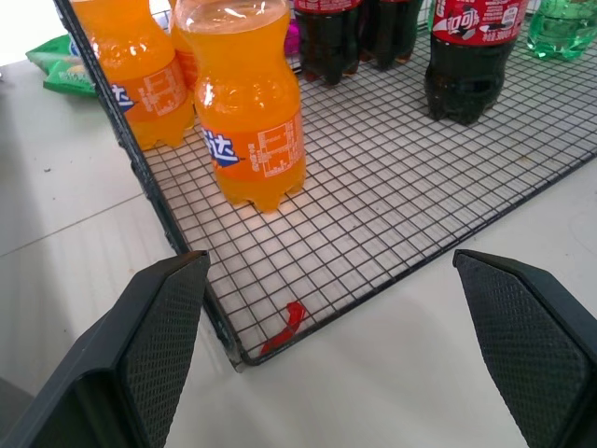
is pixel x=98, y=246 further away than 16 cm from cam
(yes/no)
yes
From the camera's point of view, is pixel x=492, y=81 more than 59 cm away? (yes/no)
no
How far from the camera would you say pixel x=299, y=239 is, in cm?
23.6
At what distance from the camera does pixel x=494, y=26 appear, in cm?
24.3
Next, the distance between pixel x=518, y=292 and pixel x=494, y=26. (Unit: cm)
23.9
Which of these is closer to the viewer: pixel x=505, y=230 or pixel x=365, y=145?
pixel x=505, y=230
